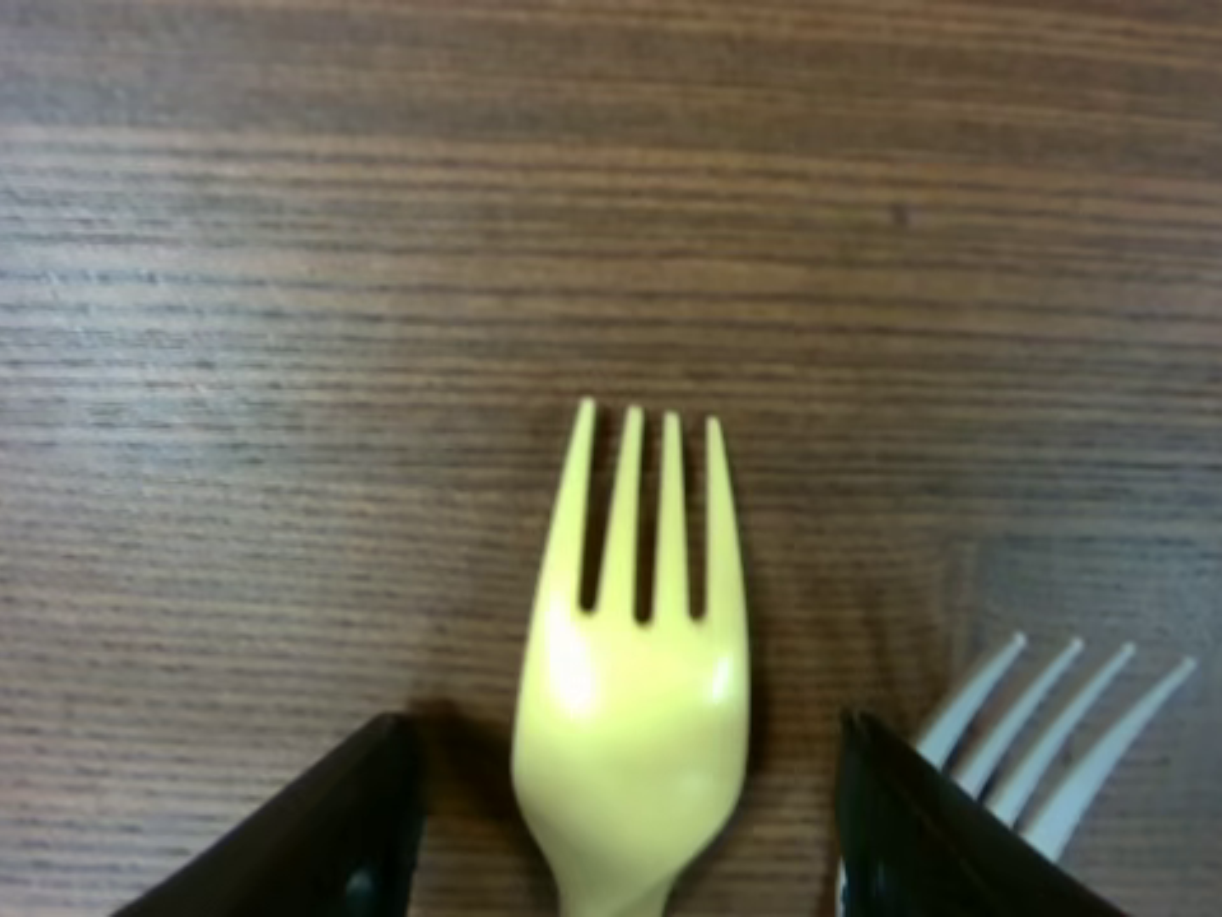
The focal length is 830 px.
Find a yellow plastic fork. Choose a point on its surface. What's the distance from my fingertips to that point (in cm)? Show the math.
Where the fingertips would meet: at (625, 753), depth ≈ 9.5 cm
Yellow plastic fork: at (635, 689), depth ≈ 9.3 cm
Forward = object depth - fingertip depth = 9.3 - 9.5 = -0.2 cm
Right of the fingertips ≈ 0.1 cm
Down from the fingertips ≈ -0.8 cm
Total distance = √(forward² + right² + down²) = √((-0.2)² + 0.1² + (-0.8)²) = 0.8 cm
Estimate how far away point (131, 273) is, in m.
0.098
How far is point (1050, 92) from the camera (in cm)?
10.7
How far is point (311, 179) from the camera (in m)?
0.099
